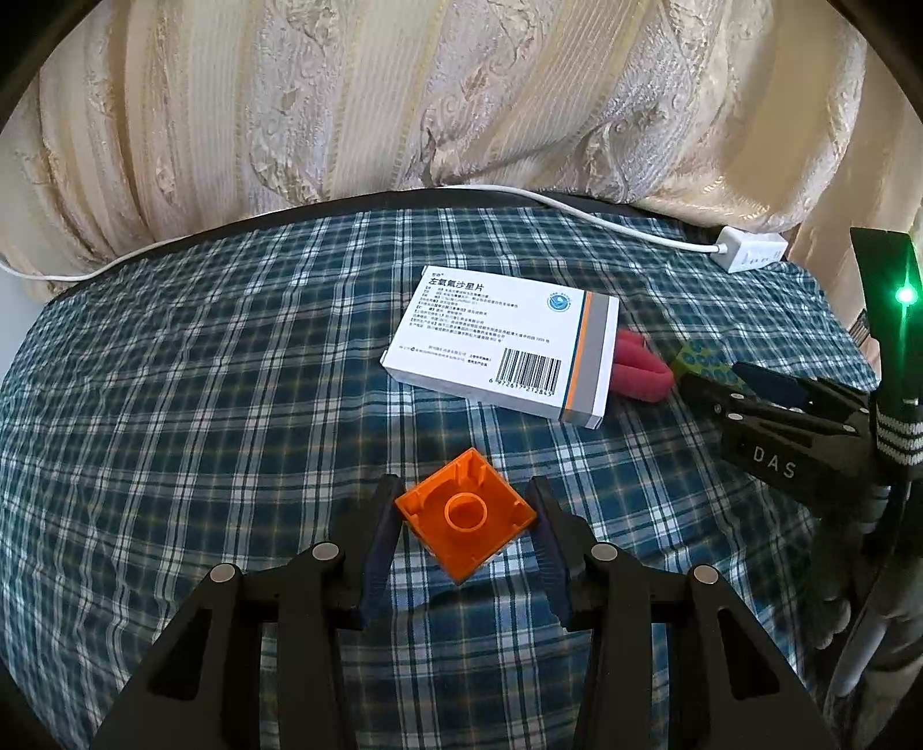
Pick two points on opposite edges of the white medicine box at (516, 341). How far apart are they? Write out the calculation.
Actual span ≈ 10.1 cm
Edge pixels: (403, 314), (615, 366)
Span in pixels = √((615 - 403)² + (366 - 314)²) = 218 px
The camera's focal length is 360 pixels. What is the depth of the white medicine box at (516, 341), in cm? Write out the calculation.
Distance from the camera = focal length × actual span / span in pixels = 360 × 10.1 / 218 = 16.7 cm
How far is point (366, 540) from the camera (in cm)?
8.3
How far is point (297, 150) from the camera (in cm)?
25.9
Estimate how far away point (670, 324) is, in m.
0.220
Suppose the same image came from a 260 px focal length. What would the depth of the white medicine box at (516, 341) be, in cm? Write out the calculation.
Distance from the camera = focal length × actual span / span in pixels = 260 × 10.1 / 218 = 12.0 cm
